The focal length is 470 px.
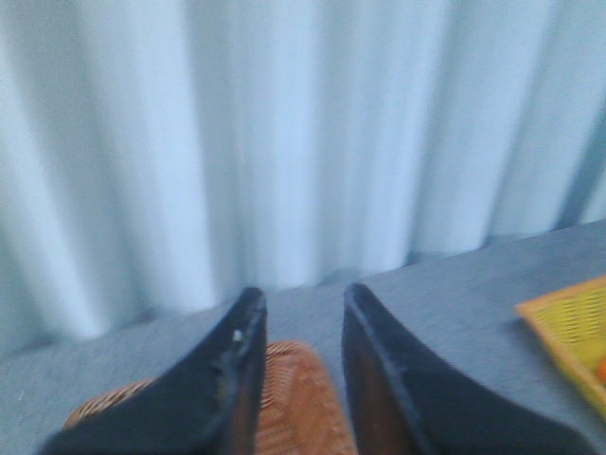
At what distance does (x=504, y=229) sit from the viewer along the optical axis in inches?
29.57

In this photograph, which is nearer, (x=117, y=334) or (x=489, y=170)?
(x=117, y=334)

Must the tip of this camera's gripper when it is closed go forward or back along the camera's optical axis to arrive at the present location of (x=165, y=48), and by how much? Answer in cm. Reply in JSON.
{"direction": "forward", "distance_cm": 31.4}

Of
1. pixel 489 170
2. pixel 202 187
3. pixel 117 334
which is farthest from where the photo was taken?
pixel 489 170

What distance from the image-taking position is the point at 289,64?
48.1 centimetres

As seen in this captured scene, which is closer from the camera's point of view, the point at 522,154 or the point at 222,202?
the point at 222,202

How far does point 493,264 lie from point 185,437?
0.690m

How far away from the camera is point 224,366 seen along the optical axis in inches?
2.93

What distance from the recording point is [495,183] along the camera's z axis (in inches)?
25.50

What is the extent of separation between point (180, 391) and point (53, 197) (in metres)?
0.473

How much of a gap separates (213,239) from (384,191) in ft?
0.765

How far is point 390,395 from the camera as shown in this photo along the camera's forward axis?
2.80 inches

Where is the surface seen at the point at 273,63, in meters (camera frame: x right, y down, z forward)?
(-0.031, -0.148, 0.479)

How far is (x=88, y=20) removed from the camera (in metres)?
0.405

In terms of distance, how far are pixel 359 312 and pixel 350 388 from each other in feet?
0.068

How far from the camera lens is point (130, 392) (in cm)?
43.0

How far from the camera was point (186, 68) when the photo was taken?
1.421ft

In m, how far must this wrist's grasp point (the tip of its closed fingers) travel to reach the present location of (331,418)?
0.333

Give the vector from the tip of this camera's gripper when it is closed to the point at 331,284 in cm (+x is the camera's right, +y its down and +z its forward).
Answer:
(3.9, 7.2, 52.7)

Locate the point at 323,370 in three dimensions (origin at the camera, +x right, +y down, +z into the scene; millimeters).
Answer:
(19, 155, 450)

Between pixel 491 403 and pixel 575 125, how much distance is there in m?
0.700

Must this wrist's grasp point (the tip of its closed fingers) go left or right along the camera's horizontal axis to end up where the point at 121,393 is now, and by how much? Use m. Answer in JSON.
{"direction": "left", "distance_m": 0.166}

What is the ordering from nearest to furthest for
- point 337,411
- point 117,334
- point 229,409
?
1. point 229,409
2. point 337,411
3. point 117,334

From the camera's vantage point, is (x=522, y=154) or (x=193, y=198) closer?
(x=193, y=198)

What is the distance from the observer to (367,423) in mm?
89

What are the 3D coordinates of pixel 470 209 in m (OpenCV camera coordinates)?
(0.243, 0.001, 0.683)

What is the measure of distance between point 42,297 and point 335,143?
39.4cm
